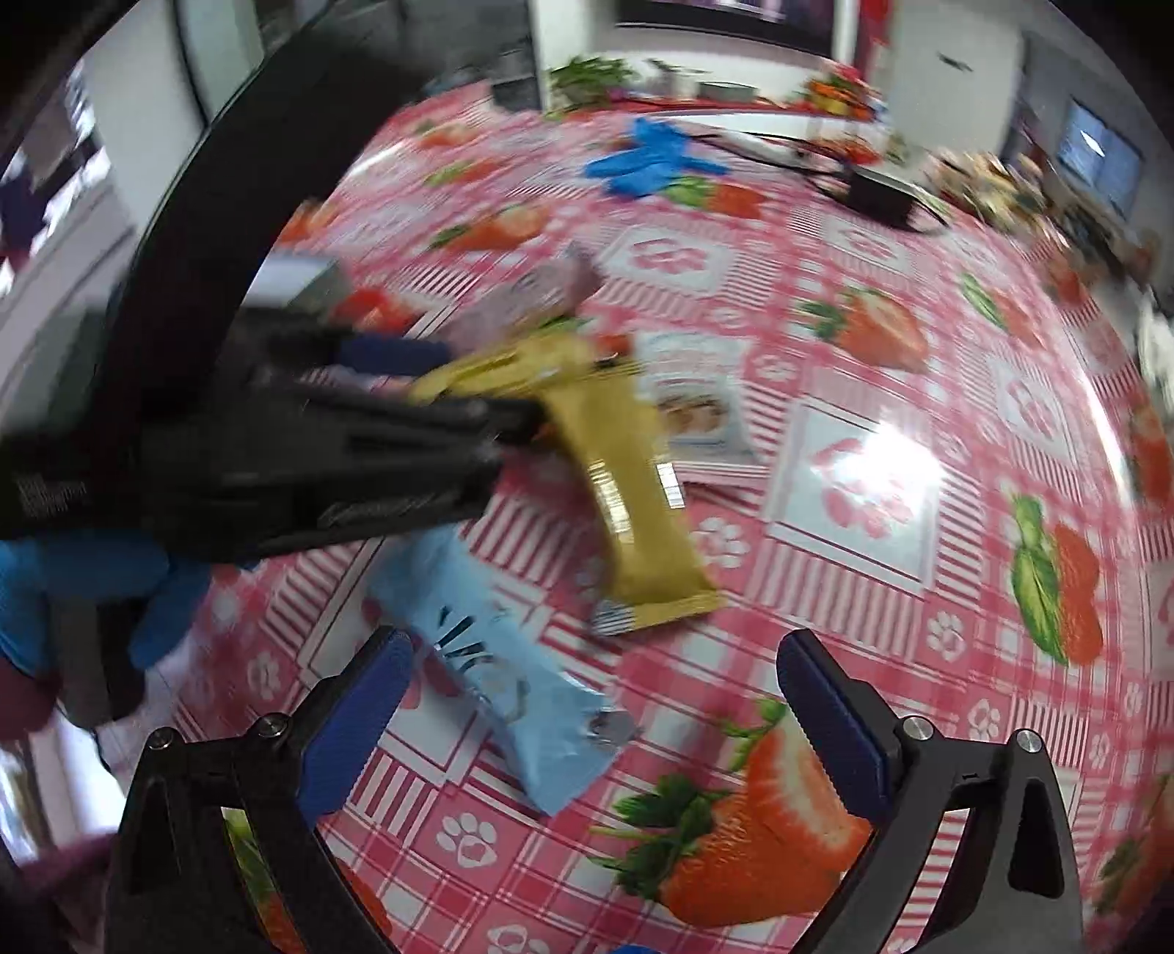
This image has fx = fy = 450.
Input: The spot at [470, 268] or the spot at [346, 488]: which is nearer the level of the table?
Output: The spot at [470, 268].
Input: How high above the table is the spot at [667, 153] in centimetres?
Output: 1.8 cm.
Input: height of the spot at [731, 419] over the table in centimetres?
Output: 1.6 cm.
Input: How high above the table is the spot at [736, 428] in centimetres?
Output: 1.5 cm.
